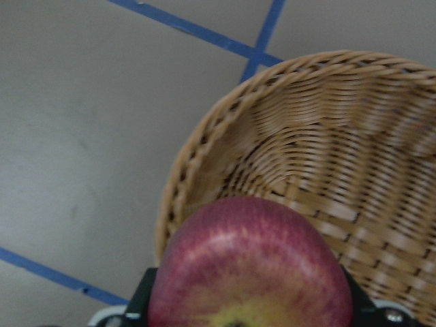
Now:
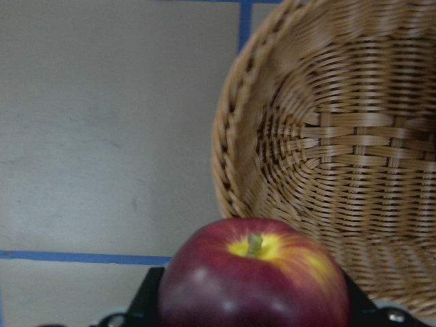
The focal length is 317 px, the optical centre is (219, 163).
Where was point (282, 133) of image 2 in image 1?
[246, 190]
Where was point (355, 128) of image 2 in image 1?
[317, 211]
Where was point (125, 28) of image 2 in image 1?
[137, 44]
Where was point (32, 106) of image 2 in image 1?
[19, 79]
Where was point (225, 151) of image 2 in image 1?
[182, 180]
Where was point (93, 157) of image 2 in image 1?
[55, 147]
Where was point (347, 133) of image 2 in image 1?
[307, 213]
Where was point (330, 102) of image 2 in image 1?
[301, 177]
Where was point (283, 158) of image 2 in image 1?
hidden
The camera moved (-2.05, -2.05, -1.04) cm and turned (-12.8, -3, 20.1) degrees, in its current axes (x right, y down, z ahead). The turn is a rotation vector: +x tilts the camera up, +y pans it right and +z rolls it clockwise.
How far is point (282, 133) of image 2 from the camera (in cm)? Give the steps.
Match in image 1: (246, 190)
Lens distortion: small
With the camera's turn undone = (246, 190) rotated by (12.8, 3, -20.1) degrees = (258, 106)
Parallax in y = 106 - 133 = -27 px
Pixels from centre = 106 - 163 = -57 px
Depth = (focal length * move down - pixels from centre * move ahead) / parallax = (317 * (-2.05) - (-57) * (-1.04)) / (-27) = (-649.85 - 59.28) / (-27) = -709.13 / (-27) = 26.3 cm
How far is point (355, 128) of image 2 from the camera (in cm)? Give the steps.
Match in image 1: (317, 211)
Lens distortion: small
With the camera's turn undone = (317, 211) rotated by (12.8, 3, -20.1) degrees = (334, 101)
Parallax in y = 101 - 128 = -27 px
Pixels from centre = 101 - 163 = -62 px
Depth = (focal length * move down - pixels from centre * move ahead) / parallax = (317 * (-2.05) - (-62) * (-1.04)) / (-27) = (-649.85 - 64.48) / (-27) = -714.33 / (-27) = 26.5 cm
